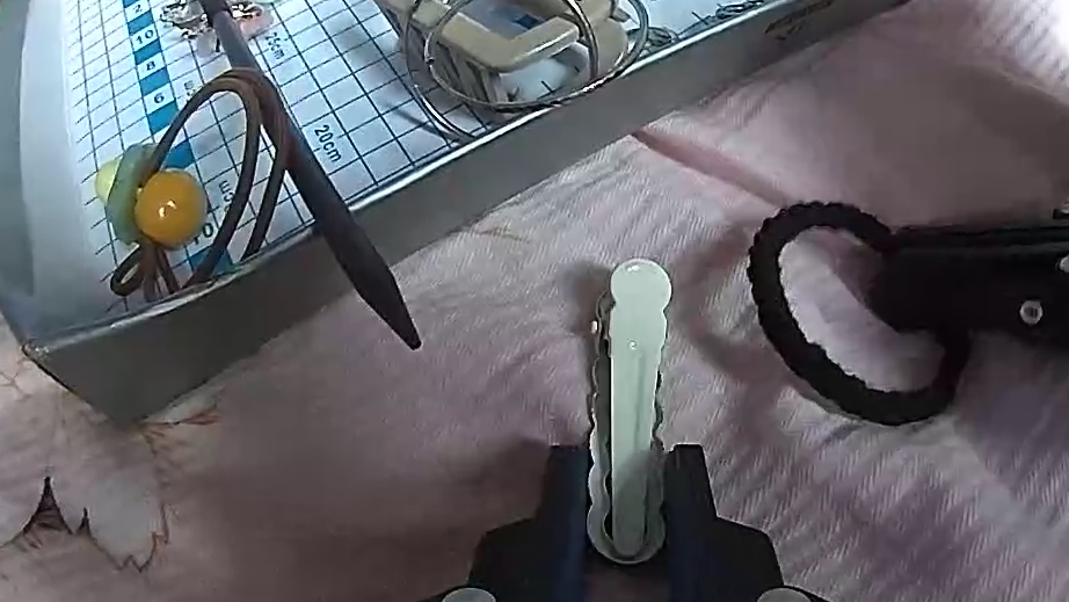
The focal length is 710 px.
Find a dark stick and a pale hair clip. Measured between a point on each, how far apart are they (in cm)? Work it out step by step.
Dark stick: pixel (313, 166), depth ~ 11.2 cm
Pale hair clip: pixel (634, 386), depth ~ 12.5 cm
Gap across the image ~ 6.6 cm
Depth gap = 12.5 - 11.2 = 1.3 cm
Total distance = sqrt(gap across the image**2 + depth gap**2) = sqrt(6.6**2 + 1.3**2) = 6.7 cm
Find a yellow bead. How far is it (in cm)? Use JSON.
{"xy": [168, 207], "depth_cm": 13.6}
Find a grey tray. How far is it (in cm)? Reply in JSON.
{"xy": [499, 189], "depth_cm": 14.4}
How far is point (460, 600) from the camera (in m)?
0.078
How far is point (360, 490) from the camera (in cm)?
11.8
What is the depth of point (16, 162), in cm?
13.4
